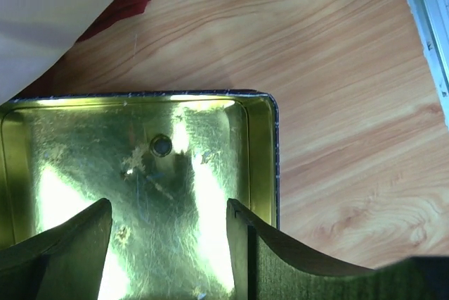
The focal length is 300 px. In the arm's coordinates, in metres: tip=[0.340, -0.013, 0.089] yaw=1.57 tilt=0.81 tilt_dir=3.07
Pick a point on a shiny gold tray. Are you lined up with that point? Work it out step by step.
Shiny gold tray: at (169, 153)
Where the gripper would land if lowered straight down: (165, 189)
Offset right in the image ≈ 0.003 m
Offset up in the image ≈ 0.026 m
Image right, in the arm's axes = (cos(yaw), sin(yaw)) = (cos(1.57), sin(1.57)) = (0.001, 1.000)
Image up, in the arm's axes = (-sin(yaw), cos(yaw)) = (-1.000, 0.001)
Move = offset right * image right + offset up * image up = 0.003 * (0.001, 1.000) + 0.026 * (-1.000, 0.001) = (-0.026, 0.003) m
New position = tip + move = (0.340, -0.013) + (-0.026, 0.003) = (0.314, -0.010) m
Length of the move = sqrt((-0.026)^2 + 0.003^2) = 0.026 m
Lined up (within 0.02 m)? 0.026 >= 0.02, so no
